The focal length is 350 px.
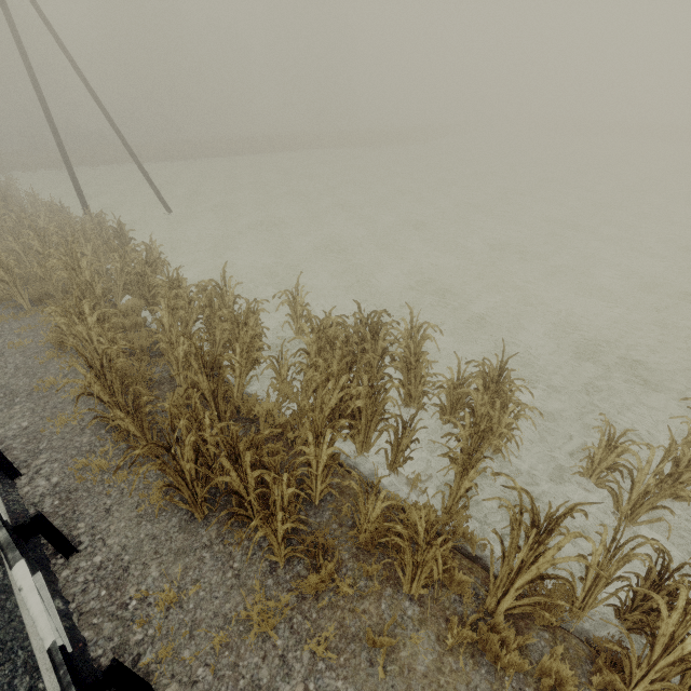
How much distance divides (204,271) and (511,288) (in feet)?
37.0

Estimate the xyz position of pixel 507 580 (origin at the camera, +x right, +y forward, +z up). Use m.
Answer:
(1.66, 3.54, -2.40)

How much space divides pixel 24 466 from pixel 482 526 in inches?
282

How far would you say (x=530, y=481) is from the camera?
5715 mm

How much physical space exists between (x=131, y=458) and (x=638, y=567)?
7.57 meters

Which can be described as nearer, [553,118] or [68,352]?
[68,352]

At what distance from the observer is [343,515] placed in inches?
189

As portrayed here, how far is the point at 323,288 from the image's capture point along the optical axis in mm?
11977

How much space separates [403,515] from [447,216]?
61.0ft

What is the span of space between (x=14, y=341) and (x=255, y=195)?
62.8 ft

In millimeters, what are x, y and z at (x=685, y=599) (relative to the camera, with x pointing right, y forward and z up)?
(2964, 3016, -2219)

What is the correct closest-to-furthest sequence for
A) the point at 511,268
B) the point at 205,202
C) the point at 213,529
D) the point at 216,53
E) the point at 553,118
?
the point at 213,529 < the point at 511,268 < the point at 205,202 < the point at 216,53 < the point at 553,118

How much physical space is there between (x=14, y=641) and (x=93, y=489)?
1871 millimetres

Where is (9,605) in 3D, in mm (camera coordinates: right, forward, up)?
(-3740, 3842, -2887)

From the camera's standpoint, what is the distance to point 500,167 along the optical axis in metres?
31.8

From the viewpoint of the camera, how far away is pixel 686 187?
23.5 metres

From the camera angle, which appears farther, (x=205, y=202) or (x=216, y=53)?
(x=216, y=53)

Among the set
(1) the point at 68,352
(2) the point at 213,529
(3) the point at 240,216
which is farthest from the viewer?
(3) the point at 240,216

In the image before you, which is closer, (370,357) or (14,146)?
(370,357)

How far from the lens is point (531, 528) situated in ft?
10.8

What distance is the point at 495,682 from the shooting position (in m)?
3.38
